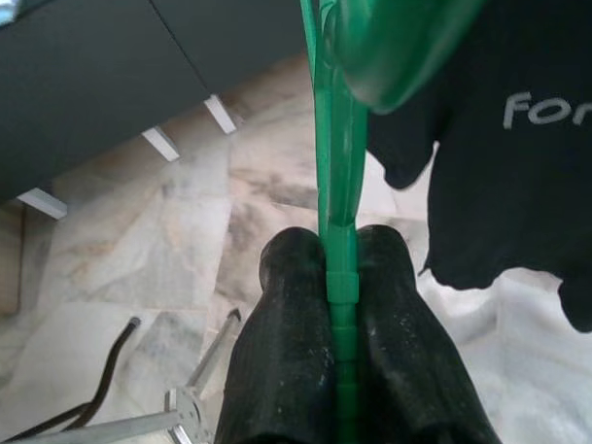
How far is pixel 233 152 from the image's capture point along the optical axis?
44.10 inches

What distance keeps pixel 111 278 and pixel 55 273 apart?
197mm

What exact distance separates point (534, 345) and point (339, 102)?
0.828 meters

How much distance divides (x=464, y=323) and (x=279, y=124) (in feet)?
2.304

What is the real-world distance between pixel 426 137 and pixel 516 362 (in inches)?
22.58

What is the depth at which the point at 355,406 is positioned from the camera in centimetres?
6.8

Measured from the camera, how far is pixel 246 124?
115.1 centimetres

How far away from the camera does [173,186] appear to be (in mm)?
1131

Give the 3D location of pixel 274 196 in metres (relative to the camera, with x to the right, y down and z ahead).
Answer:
(-0.055, -0.065, 1.024)

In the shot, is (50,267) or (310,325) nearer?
(310,325)

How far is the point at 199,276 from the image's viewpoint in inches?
38.96

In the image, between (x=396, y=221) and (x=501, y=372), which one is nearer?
(x=501, y=372)

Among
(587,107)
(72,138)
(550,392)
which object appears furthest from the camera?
(72,138)

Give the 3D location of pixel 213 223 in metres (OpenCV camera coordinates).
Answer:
(-0.218, 0.006, 1.041)

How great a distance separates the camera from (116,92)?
2.752 ft

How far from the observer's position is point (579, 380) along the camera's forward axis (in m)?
0.685

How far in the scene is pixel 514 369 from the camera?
2.355 ft

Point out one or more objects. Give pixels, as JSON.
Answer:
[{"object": "green hanger", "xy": [338, 166]}]
